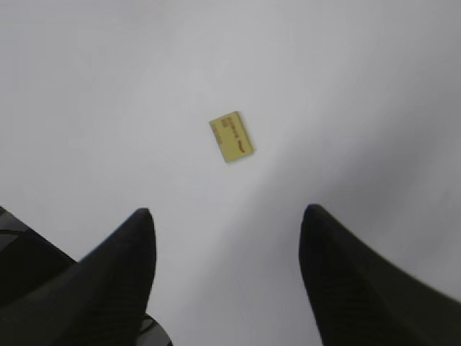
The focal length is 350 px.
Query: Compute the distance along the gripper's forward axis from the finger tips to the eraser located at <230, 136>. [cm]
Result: Around 12.6 centimeters forward.
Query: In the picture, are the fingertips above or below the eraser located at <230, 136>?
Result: The fingertips appear below the eraser located at <230, 136> in the picture.
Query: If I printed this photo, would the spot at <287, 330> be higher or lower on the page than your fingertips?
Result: In the photo, the spot at <287, 330> appears lower than the fingertips.
